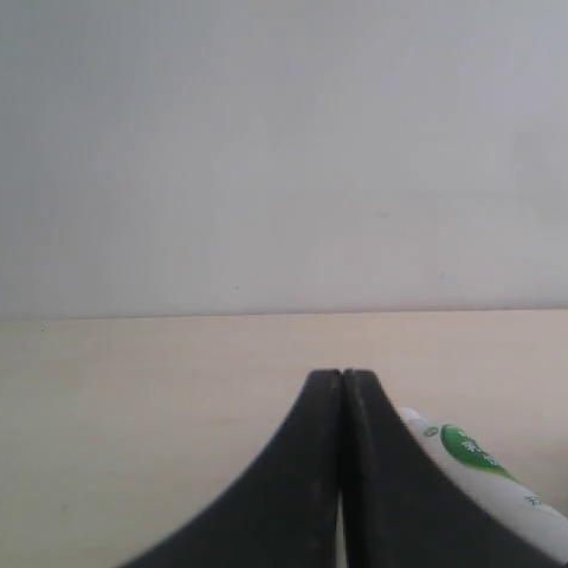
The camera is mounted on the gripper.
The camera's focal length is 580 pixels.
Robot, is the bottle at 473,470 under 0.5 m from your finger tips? yes
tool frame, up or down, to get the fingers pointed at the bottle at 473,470 down
